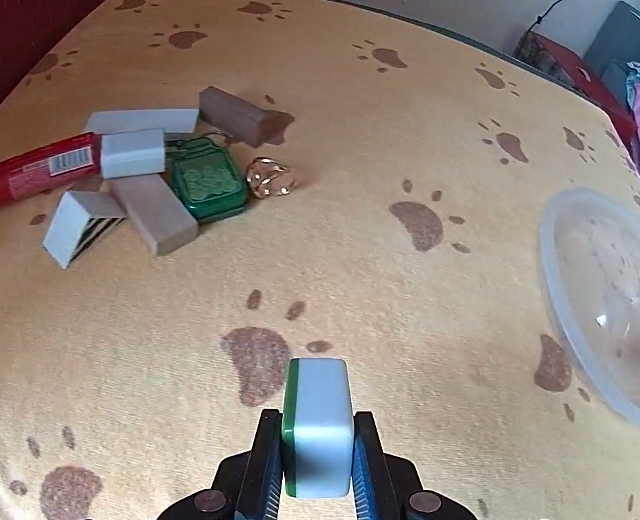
The surface at (72,250) — depth?
=> 223 mm.
How much distance separates the camera from the surface at (258,299)?
=> 242 mm.
Check whether the surface at (590,66) lies at a greater depth than the surface at (127,73). (Y/N)
=> Y.
I'm checking: the surface at (500,421) further than 100 mm from the camera? (Y/N)
=> Y.
